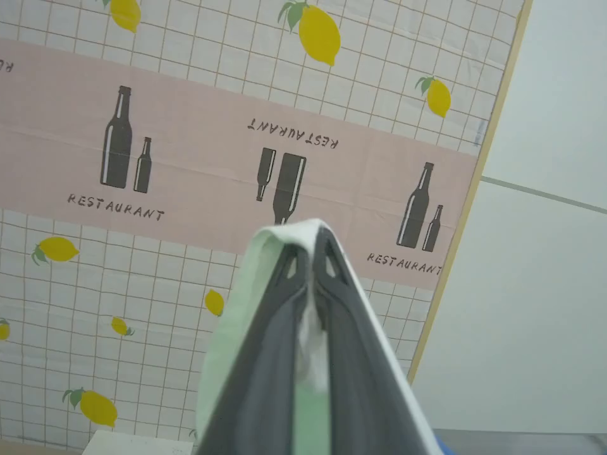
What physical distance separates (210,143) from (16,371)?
62.5cm

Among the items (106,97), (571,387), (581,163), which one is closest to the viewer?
(106,97)

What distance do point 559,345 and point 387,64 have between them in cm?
105.3

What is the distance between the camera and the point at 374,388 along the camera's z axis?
57 mm

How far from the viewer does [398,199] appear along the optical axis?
0.63 meters

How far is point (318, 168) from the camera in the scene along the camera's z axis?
1.941 ft

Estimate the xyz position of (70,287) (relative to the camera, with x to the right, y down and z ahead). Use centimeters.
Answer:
(-45.0, 11.7, 58.2)

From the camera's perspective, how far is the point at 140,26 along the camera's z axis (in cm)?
49.5

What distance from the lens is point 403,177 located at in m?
0.62

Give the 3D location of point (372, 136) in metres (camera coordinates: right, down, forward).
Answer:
(0.134, -0.178, 0.592)

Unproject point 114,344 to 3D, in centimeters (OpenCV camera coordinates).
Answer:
(-38.4, 23.8, 62.0)

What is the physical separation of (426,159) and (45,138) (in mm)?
706

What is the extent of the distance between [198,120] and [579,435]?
1647 mm

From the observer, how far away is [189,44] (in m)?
0.51

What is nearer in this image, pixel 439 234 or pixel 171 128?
pixel 171 128

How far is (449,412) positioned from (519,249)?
0.56 metres

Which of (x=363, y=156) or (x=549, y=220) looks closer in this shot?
(x=363, y=156)

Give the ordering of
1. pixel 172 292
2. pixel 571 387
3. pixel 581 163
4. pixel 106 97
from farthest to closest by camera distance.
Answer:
pixel 571 387
pixel 581 163
pixel 172 292
pixel 106 97

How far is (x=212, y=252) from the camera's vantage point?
0.60 m

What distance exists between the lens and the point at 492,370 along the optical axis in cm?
97.4

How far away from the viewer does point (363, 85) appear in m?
0.57

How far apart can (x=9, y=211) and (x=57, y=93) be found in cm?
23.4
